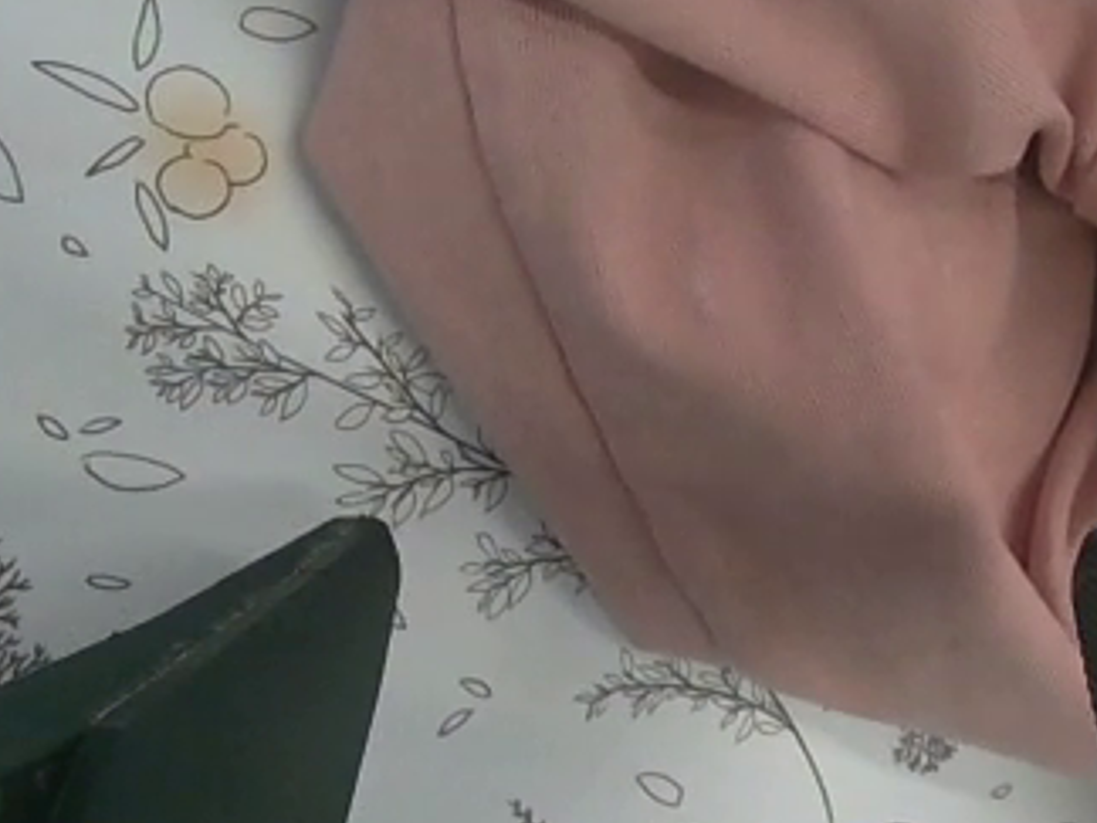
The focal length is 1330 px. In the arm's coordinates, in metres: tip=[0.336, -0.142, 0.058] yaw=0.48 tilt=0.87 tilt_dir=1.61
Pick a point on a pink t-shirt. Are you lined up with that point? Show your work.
Pink t-shirt: pixel (1000, 66)
Where the gripper would land, going straight down: (644, 522)
Gap right in the picture ≈ 0.025 m
Gap up in the picture ≈ 0.055 m
Picture right, in the arm's axes = (cos(yaw), sin(yaw)) = (cos(0.48), sin(0.48)) = (0.887, 0.462)
Picture up, in the arm's axes = (-sin(yaw), cos(yaw)) = (-0.462, 0.887)
Move = gap right × picture right + gap up × picture up = 0.025 × (0.887, 0.462) + 0.055 × (-0.462, 0.887) = (-0.003, 0.060) m
Goal = tip + move = (0.336, -0.142) + (-0.003, 0.060) = (0.333, -0.082) m
Length of the move = √((-0.003)² + 0.060²) = 0.060 m
Lined up (within 0.02 m)? 0.060 ≥ 0.02, so no
